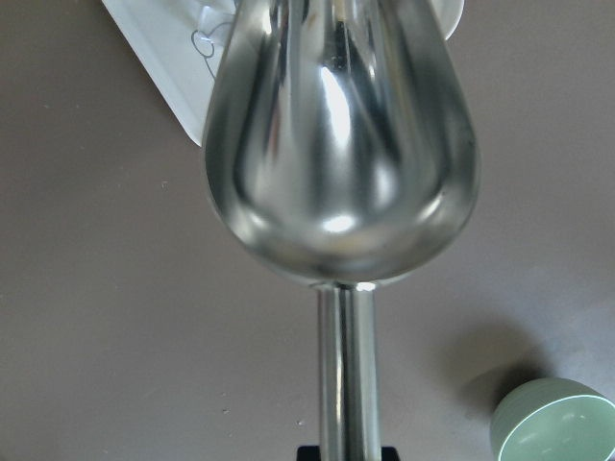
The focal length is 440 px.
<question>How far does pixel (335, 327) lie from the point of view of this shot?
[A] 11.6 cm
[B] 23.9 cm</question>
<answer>A</answer>
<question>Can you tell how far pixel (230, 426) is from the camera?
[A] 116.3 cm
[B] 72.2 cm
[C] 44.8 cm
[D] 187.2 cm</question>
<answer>C</answer>
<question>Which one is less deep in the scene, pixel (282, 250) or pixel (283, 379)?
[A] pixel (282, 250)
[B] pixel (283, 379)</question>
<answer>A</answer>
